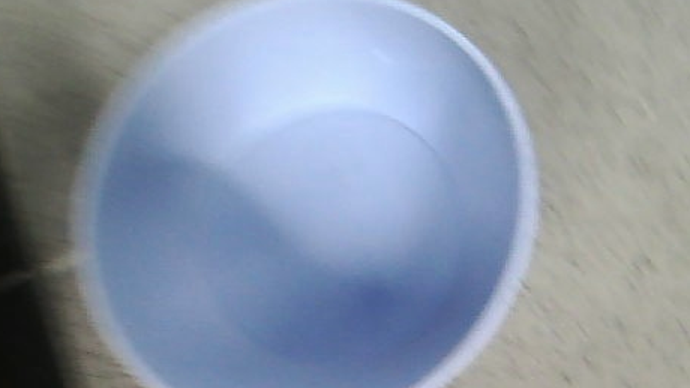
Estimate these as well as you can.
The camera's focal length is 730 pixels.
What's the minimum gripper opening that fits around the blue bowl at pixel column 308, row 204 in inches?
5.9
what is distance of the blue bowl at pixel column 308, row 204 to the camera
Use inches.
11.9
